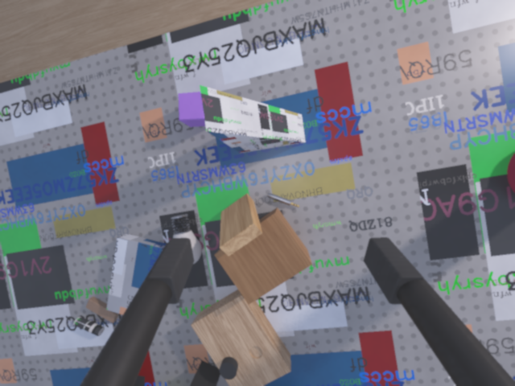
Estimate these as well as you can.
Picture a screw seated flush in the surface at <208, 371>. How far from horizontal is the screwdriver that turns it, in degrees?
0
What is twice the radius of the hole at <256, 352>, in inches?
0.8
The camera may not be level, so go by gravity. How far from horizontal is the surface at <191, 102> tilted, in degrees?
0
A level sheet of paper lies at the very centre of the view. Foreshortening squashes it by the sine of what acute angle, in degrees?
82
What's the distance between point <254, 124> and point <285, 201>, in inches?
5.0
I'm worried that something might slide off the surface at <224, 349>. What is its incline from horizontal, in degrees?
0
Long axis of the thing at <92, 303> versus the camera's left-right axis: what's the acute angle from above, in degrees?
25
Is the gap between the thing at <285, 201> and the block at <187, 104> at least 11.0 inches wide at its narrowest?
no
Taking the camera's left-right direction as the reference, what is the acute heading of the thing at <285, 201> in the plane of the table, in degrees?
20
